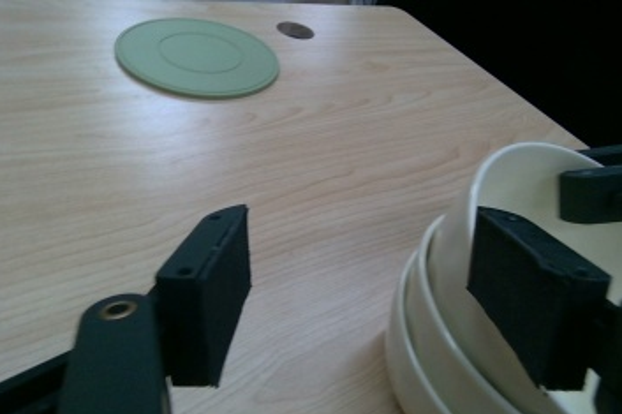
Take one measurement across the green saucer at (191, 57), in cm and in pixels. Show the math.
True size: about 15.6 cm
Edge pixels: (114, 50), (278, 65)
Size in the image = sqrt((278 - 114)^2 + (65 - 50)^2) = 165 px
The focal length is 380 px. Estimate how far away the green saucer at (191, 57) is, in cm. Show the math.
Distance from the camera = focal length * true size / size in the image = 380 * 15.6 / 165 = 35.9 cm
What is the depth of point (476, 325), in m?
0.112
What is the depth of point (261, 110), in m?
0.356
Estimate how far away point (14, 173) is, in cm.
24.5
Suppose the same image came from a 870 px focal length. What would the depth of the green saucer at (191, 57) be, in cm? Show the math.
Distance from the camera = focal length * true size / size in the image = 870 * 15.6 / 165 = 82.3 cm
